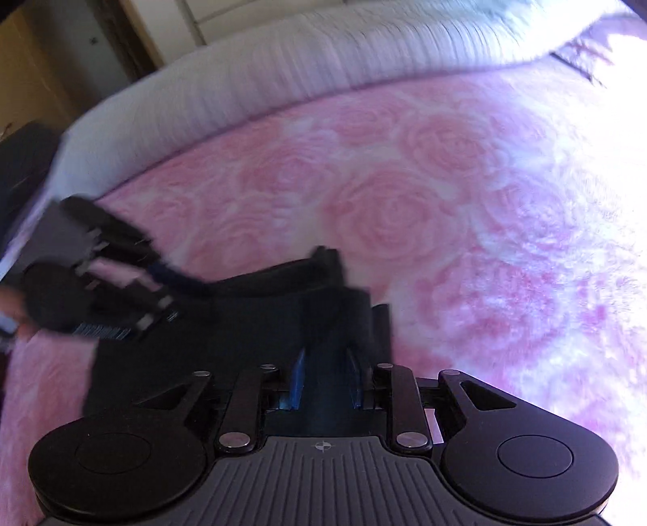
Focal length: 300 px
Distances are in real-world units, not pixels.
Point column 554, row 401 and point column 317, row 250 are 18.4 cm apart.
Point column 457, row 134 and point column 209, row 94 are 36.1 cm apart.
Point column 528, row 242 and point column 469, row 116 are 17.7 cm apart.
Point column 528, row 242 is at a depth of 17.3 cm.
The depth of point column 317, row 250 is 21.7 cm.
The estimated depth of point column 403, row 280 from the camera is 18.9 cm.
